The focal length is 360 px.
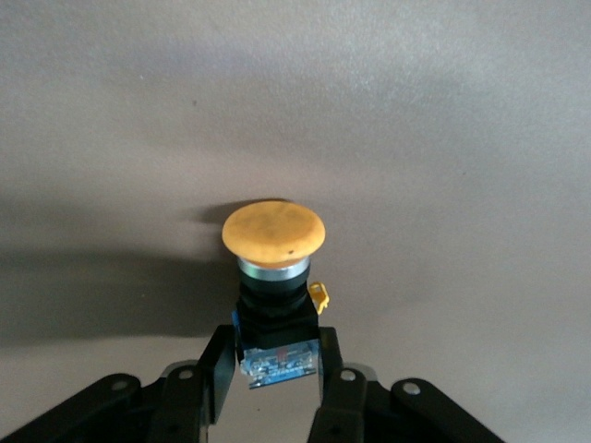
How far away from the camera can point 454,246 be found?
0.615 ft

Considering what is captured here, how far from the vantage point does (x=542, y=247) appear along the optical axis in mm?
207

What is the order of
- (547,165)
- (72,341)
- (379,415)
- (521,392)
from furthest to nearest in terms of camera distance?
1. (521,392)
2. (547,165)
3. (72,341)
4. (379,415)

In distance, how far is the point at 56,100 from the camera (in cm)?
11.2

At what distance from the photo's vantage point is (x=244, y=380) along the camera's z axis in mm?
191

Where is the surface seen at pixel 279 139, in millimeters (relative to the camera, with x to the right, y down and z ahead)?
(-7, -33, 137)

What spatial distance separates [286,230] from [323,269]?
0.048 metres

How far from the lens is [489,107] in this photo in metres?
0.155

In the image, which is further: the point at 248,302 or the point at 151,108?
the point at 248,302

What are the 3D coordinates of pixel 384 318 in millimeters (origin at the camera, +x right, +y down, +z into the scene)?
(48, 52, 198)

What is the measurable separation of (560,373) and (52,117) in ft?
1.206

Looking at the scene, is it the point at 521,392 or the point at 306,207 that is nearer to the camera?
the point at 306,207

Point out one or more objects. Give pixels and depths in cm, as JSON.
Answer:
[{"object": "button", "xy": [273, 230], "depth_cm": 13.0}]

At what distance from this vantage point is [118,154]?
0.124 metres

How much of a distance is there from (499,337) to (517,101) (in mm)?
156

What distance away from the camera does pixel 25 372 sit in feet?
0.503

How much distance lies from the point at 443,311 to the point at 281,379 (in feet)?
0.356

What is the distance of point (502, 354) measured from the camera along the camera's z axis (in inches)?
9.75
